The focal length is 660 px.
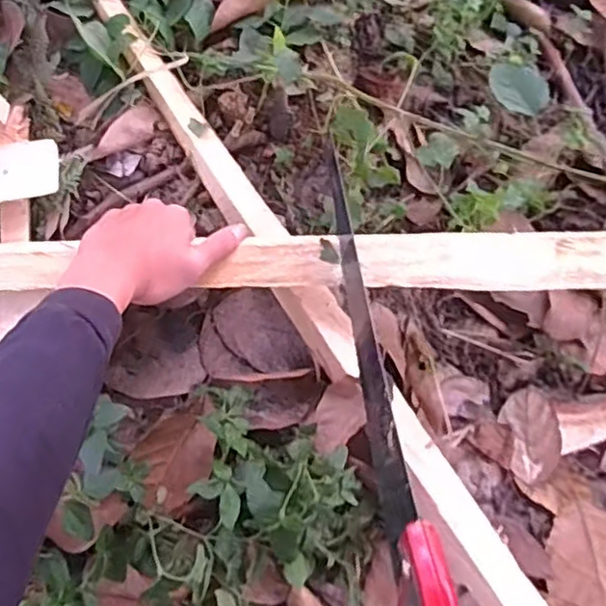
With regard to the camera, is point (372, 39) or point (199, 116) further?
point (372, 39)

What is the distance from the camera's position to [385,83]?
654 millimetres

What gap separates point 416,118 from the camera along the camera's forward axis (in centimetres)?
65.8

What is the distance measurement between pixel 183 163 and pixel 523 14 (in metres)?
0.396

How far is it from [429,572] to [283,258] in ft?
0.841

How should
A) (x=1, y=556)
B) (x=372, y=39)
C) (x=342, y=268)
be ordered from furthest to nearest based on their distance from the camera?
(x=372, y=39)
(x=342, y=268)
(x=1, y=556)

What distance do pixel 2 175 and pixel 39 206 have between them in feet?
0.142

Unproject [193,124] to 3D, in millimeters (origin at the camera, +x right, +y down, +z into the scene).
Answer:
(-103, -166, 591)

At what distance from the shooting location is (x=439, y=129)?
2.167ft

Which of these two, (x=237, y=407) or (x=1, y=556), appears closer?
(x=1, y=556)

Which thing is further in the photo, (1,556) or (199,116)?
(199,116)

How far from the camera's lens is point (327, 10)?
0.640 meters

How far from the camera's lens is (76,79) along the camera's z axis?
59.2cm

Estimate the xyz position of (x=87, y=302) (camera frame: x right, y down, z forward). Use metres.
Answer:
(-0.145, -0.001, 0.429)

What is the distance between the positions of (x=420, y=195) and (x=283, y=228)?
0.144m

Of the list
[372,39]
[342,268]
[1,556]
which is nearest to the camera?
[1,556]

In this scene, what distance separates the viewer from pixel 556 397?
69.5cm

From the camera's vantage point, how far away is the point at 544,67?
0.711 meters

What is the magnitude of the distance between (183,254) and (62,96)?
217 mm

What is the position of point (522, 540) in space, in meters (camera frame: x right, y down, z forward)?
(0.185, 0.203, 0.656)

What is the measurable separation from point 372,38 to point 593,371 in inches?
15.14

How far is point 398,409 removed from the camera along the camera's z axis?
59.6 centimetres

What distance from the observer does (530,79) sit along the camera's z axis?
2.174 feet
